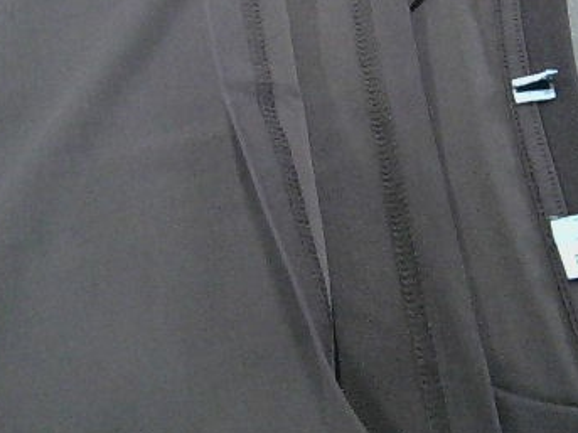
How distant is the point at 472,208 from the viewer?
0.816 feet

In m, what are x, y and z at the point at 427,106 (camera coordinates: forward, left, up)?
(0.264, -0.047, 0.038)

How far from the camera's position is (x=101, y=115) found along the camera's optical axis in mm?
311

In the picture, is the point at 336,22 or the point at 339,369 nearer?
the point at 339,369

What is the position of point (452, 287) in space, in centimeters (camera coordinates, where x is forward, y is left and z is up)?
(24.5, -5.2, -2.2)

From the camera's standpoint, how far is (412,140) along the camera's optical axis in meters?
0.262

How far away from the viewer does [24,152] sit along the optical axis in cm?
32.0

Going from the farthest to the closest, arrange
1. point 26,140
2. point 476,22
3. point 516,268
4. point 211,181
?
1. point 26,140
2. point 211,181
3. point 476,22
4. point 516,268

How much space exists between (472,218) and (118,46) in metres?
0.161

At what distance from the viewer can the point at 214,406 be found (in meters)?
0.264

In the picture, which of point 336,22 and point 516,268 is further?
point 336,22

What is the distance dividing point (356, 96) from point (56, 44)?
13.6cm

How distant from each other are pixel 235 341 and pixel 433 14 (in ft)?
0.439

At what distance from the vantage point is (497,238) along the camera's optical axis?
24.3cm

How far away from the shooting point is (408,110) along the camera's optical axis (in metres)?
0.265

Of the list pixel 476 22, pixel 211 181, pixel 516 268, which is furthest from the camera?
pixel 211 181

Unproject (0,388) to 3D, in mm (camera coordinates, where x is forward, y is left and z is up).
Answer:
(295, 105, -63)

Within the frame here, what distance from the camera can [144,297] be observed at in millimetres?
284

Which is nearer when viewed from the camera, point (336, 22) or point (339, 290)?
point (339, 290)

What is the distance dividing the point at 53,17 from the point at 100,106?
52 millimetres

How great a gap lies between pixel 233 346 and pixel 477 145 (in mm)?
106

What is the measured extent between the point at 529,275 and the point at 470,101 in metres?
0.062

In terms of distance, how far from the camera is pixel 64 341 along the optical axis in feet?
0.954
